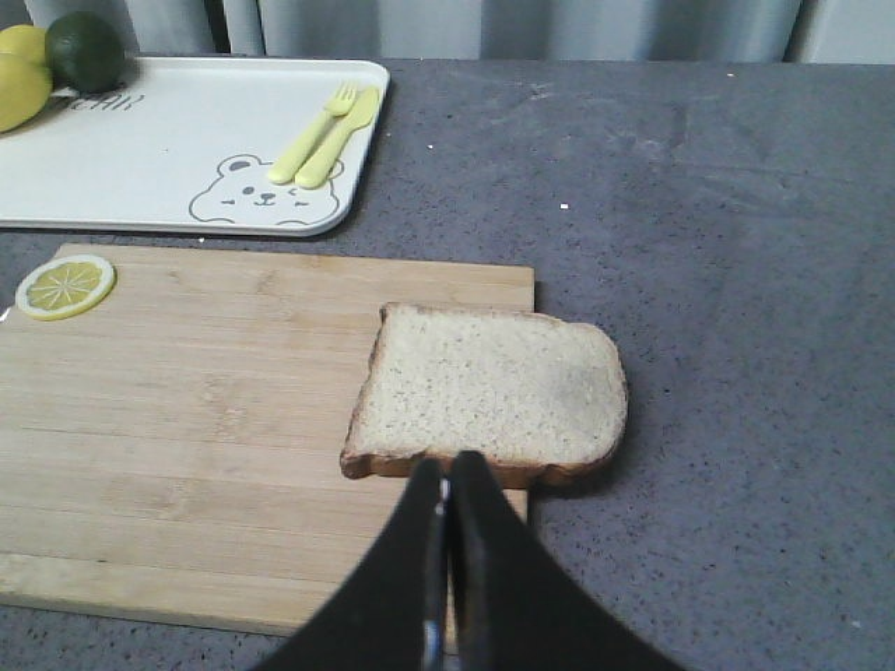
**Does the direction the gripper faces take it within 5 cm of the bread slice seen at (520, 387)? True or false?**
false

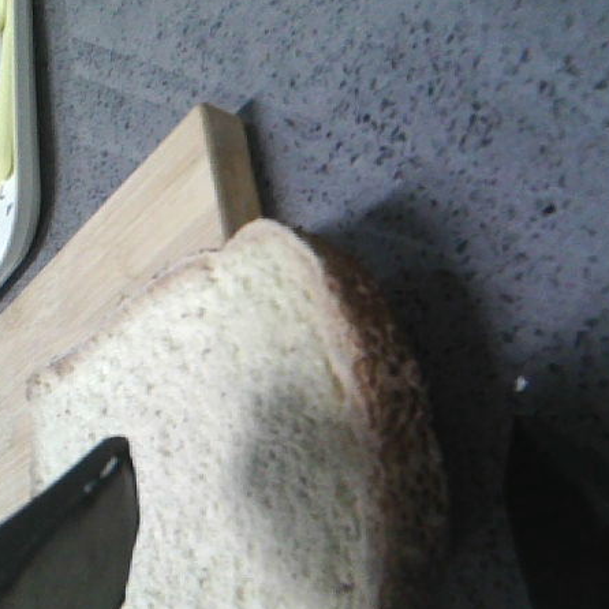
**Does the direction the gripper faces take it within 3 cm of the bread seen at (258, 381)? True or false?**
true

